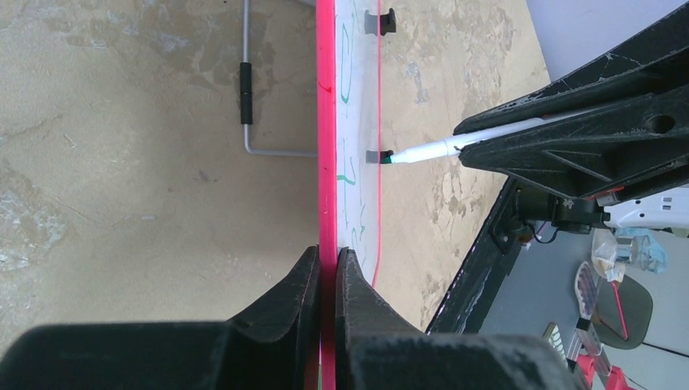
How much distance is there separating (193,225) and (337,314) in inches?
9.73

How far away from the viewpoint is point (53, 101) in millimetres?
232

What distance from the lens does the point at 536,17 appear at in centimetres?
65.4

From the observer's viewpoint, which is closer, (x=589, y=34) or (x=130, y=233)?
(x=130, y=233)

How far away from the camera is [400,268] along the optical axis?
459 mm

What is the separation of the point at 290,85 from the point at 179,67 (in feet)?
0.33

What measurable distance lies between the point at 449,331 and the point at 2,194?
52.8 centimetres

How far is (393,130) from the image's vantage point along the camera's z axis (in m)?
0.44

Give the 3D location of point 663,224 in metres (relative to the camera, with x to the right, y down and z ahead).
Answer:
(0.419, 0.036, 0.462)

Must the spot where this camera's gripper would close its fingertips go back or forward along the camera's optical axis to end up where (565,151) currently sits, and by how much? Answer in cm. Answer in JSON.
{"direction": "forward", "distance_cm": 2.8}

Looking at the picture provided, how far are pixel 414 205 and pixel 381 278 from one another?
0.354 feet

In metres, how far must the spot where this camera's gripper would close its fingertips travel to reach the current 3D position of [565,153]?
0.13

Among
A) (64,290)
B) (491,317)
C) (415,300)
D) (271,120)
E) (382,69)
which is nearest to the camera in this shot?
(64,290)

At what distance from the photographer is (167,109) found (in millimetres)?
276

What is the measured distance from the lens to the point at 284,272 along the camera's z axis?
0.35m

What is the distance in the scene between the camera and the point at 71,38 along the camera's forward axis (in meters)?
0.24

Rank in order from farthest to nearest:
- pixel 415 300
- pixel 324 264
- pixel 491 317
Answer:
pixel 491 317 > pixel 415 300 > pixel 324 264

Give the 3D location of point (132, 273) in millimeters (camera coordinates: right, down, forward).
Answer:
(-168, 58, 267)

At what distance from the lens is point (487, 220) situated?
588 mm

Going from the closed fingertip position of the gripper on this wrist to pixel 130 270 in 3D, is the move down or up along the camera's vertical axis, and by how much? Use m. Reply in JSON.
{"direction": "down", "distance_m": 0.031}

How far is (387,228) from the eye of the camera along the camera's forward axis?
0.44 m

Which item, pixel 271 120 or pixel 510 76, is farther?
pixel 510 76

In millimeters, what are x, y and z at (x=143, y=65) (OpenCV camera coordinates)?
(-158, -101, 264)

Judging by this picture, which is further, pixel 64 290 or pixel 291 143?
pixel 291 143

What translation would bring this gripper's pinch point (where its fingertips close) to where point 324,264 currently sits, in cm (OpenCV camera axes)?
(-0.1, -0.1, -2.6)

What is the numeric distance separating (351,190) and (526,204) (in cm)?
54.8

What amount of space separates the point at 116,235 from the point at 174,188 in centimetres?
5.3
